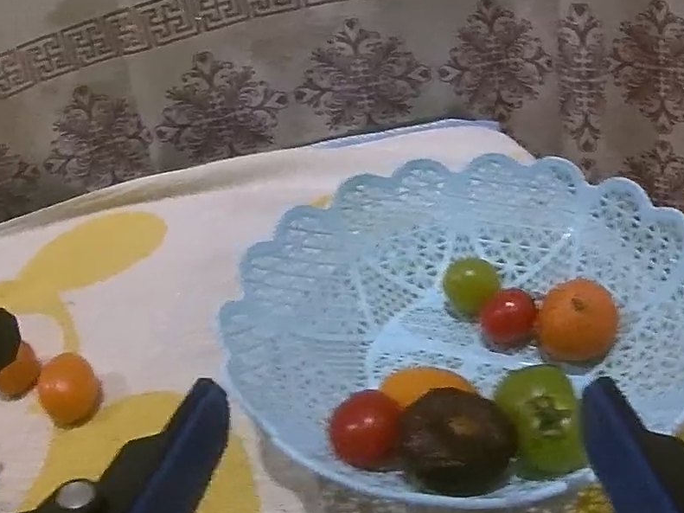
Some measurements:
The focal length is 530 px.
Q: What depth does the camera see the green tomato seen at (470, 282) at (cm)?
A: 26.1 centimeters.
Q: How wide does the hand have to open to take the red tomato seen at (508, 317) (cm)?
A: Probably around 2.8 centimeters.
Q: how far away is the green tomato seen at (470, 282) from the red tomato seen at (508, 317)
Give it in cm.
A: That's roughly 3.0 centimeters.
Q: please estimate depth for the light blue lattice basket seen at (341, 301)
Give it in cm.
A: About 27.5 centimeters.
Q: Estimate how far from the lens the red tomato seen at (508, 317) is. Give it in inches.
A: I'd say 9.5 inches.
